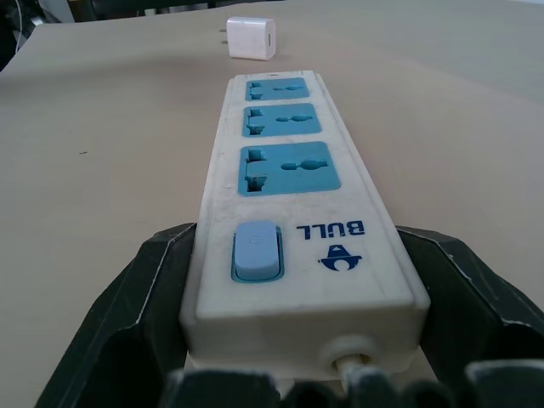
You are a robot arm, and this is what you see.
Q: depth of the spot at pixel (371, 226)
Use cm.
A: 8.8
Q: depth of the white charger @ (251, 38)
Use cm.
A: 33.9
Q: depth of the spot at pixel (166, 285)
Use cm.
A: 6.9
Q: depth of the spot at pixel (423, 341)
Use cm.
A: 7.5
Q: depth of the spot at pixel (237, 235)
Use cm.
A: 8.4
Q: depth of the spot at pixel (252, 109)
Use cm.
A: 16.1
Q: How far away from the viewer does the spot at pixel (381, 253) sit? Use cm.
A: 8.0
